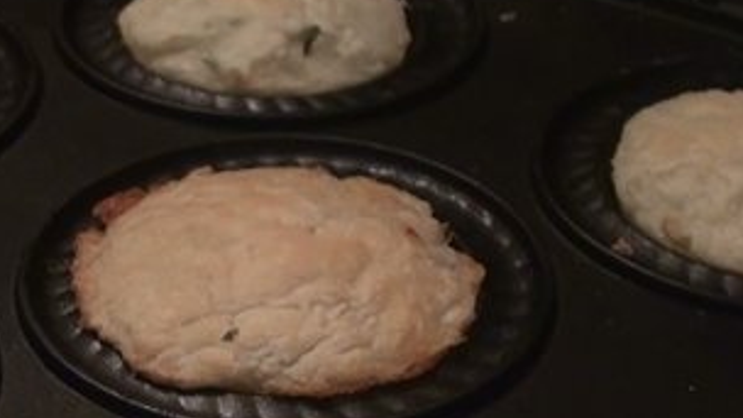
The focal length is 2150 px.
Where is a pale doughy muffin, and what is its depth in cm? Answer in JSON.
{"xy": [274, 282], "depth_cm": 40.0}
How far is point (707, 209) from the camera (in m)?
0.416
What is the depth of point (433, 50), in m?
0.474
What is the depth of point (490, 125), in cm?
44.6
